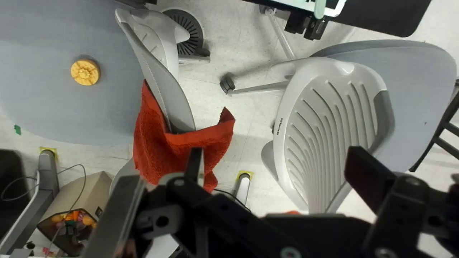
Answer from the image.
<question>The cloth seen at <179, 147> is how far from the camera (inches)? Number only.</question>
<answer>14.0</answer>
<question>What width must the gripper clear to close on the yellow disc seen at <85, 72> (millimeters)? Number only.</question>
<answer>78</answer>
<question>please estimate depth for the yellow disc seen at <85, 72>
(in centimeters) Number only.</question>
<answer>72.9</answer>
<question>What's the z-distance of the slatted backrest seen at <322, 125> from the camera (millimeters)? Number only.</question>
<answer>578</answer>
